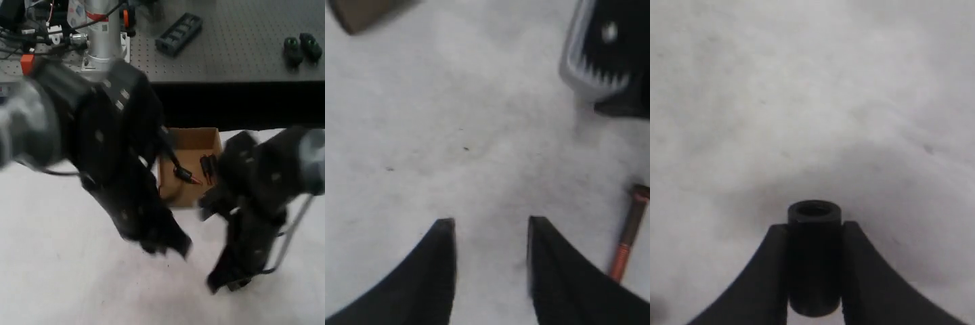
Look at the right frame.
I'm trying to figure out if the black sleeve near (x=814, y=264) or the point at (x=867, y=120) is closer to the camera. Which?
black sleeve near (x=814, y=264)
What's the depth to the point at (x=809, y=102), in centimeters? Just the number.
12.5
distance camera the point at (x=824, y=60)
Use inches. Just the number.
4.8
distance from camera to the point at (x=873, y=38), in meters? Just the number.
0.120
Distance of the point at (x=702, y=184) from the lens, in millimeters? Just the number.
132
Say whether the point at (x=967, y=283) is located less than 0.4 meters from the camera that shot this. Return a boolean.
True
